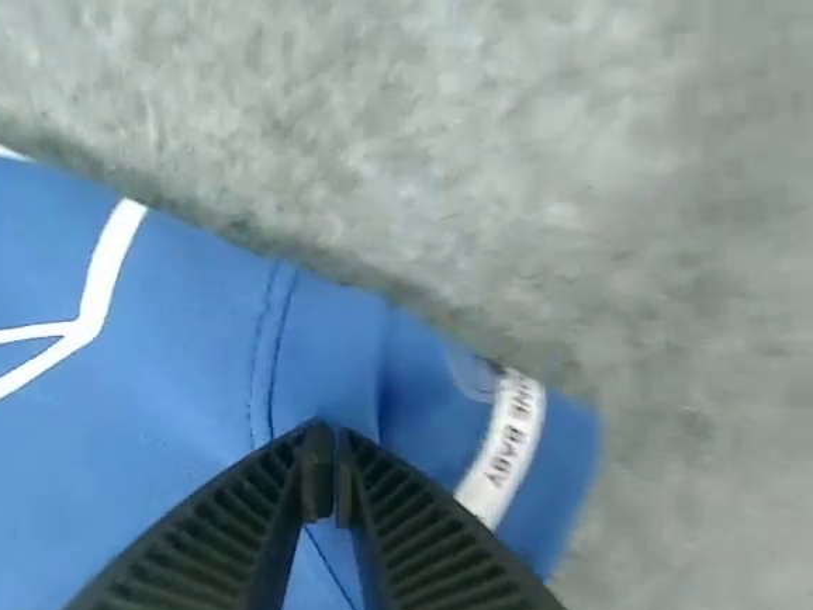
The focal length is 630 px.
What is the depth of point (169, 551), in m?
0.090
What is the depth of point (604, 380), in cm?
14.6
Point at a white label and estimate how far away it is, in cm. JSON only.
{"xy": [485, 491], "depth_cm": 13.0}
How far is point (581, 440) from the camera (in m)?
0.132
